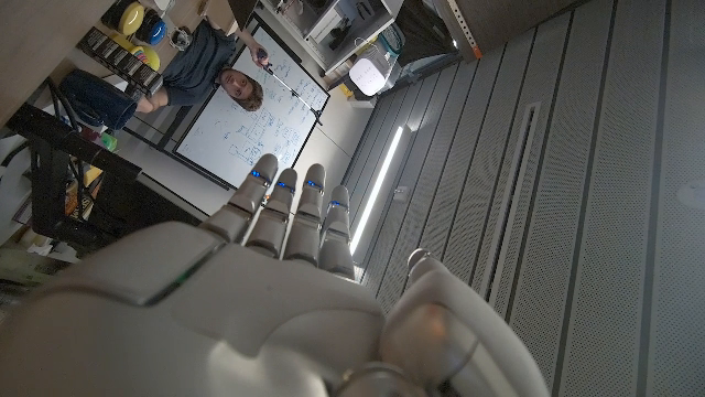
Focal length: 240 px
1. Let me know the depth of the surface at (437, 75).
About 246 cm.
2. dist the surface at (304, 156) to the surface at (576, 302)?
Around 224 cm, point to point.
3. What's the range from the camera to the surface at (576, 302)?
It's about 100 cm away.
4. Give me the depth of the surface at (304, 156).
Its depth is about 254 cm.
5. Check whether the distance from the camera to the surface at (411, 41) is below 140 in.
Yes
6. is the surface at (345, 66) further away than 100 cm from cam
Yes
